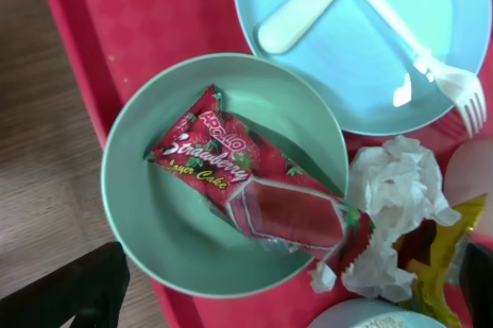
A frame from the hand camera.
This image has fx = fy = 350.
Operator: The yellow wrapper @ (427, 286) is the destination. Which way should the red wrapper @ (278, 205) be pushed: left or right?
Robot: right
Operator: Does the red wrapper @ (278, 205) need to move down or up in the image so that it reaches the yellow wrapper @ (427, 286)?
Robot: down
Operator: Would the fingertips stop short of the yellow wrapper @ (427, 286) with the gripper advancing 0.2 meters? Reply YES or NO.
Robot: NO
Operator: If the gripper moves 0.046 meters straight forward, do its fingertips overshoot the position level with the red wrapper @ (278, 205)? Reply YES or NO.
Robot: NO
